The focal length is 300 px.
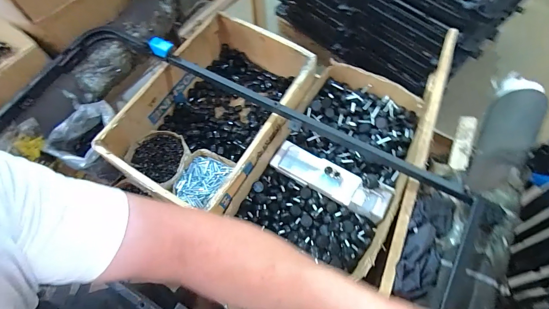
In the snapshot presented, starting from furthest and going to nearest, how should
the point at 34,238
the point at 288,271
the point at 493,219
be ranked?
the point at 493,219
the point at 288,271
the point at 34,238

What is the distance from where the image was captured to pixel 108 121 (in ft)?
2.524

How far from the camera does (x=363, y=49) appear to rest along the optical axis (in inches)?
59.60

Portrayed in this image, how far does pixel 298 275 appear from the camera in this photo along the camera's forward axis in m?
0.323

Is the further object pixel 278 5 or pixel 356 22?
pixel 278 5

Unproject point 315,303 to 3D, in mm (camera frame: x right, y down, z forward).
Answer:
(43, 156, 312)

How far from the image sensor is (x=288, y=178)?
78.9cm

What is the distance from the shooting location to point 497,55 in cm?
204.9

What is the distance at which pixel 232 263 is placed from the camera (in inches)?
12.95

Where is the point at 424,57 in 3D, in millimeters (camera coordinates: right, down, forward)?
(673, -433, 1336)

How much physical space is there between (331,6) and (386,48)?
1.152 feet

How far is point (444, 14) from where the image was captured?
3.721ft

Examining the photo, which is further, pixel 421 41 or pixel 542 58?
pixel 542 58

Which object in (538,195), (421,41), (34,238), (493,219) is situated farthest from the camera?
(421,41)

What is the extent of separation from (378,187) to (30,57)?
919mm

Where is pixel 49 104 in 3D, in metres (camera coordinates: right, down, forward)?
(-0.570, -0.127, 0.757)

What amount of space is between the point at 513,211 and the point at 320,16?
4.798 ft

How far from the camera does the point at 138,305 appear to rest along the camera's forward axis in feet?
1.719

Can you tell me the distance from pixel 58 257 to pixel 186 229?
0.391ft

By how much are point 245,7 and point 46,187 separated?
1254 millimetres

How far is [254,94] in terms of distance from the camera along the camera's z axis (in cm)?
71.6

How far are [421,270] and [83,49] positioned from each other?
0.962 m

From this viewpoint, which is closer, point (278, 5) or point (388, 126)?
point (388, 126)
